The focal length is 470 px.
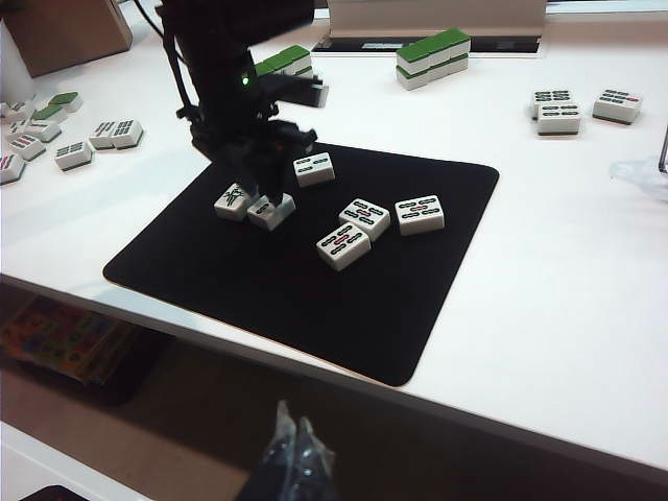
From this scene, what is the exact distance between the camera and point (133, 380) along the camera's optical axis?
132.3 centimetres

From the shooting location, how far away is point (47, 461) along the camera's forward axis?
40.1 cm

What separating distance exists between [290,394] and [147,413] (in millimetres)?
403

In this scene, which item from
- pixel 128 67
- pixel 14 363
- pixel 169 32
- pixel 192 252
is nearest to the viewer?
pixel 169 32

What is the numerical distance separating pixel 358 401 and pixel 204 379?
45.3cm

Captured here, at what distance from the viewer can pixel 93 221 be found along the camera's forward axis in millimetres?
600

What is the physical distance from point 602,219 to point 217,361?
1172 mm

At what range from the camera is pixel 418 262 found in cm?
45.7

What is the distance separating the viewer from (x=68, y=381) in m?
1.37

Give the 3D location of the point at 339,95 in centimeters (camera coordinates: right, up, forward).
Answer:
(0.0, 23.1, 71.5)

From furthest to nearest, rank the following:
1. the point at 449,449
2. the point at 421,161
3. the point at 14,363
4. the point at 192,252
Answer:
the point at 14,363 → the point at 449,449 → the point at 421,161 → the point at 192,252

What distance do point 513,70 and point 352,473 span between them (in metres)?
0.92

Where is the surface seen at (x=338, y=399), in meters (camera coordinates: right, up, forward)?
(-0.003, -0.396, 1.252)

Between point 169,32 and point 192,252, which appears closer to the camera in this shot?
point 169,32

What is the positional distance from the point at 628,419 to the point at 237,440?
106.7 centimetres

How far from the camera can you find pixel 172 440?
1246mm

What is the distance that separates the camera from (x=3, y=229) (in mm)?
625

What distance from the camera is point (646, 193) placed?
47.0 cm

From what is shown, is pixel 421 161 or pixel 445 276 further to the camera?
pixel 421 161

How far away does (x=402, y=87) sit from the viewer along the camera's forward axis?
69.9cm

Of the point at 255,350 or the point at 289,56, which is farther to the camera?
the point at 289,56

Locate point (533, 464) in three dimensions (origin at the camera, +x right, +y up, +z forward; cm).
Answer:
(43.4, -48.4, 106.9)

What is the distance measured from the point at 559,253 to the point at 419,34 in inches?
20.97
